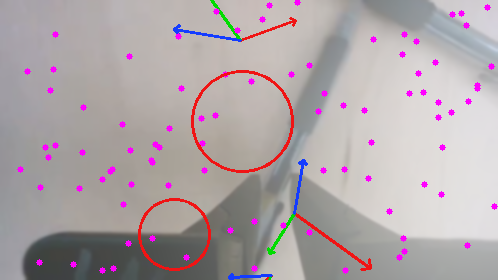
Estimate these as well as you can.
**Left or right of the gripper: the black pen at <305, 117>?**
right

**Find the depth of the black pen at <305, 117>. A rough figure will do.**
~0.11 m

